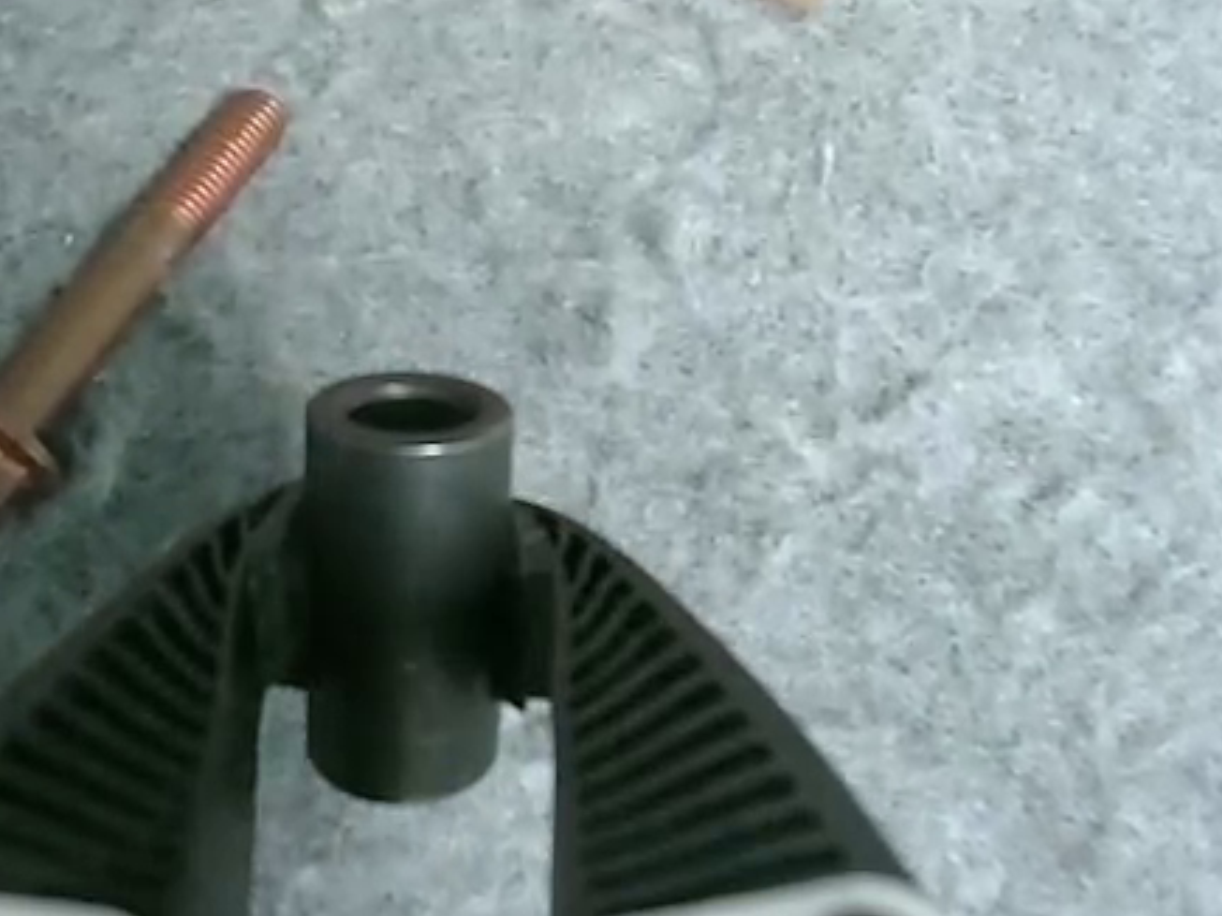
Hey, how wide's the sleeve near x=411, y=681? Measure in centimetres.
2.4 centimetres

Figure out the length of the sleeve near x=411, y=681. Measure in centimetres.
4.0 centimetres

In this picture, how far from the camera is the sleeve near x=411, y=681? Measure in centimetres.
11.6 centimetres

